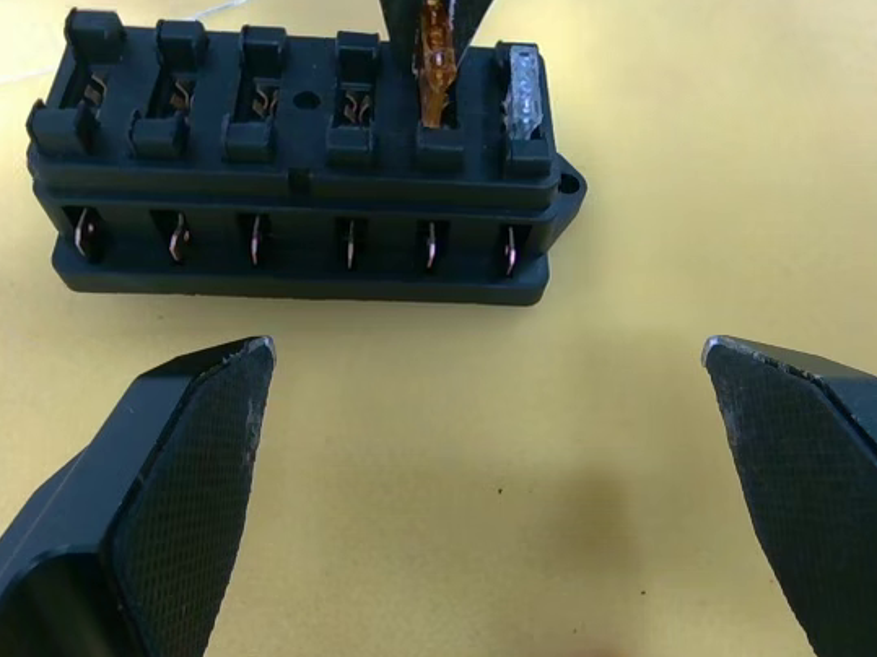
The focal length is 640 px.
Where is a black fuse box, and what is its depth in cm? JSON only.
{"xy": [257, 161], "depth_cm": 10.1}
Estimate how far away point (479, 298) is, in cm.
11.8
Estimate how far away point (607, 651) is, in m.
0.09
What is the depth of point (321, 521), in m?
0.10
